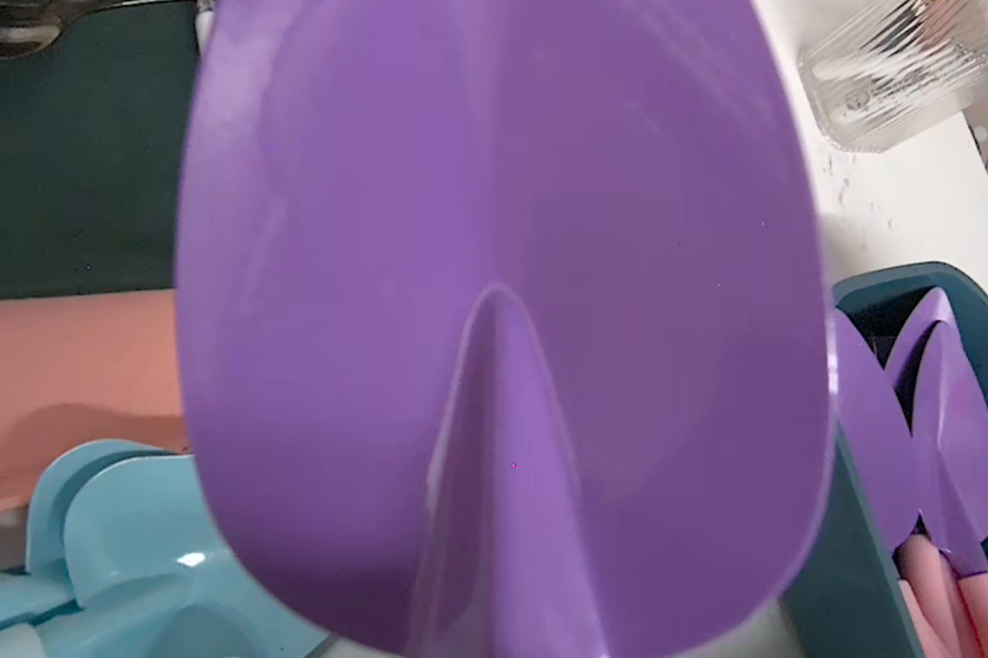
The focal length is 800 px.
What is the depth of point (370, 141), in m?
0.079
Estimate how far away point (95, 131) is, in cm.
25.8
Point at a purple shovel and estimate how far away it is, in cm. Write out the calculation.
Position in the image: (475, 130)
Opposite edges: (177, 244), (813, 214)
Apparent size = √((813 - 177)² + (244 - 214)²) = 637 px
Actual size ≈ 6.3 cm
Depth = focal length × actual size / apparent size = 800 × 6.3 / 637 = 7.9 cm
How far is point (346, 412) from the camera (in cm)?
8.4
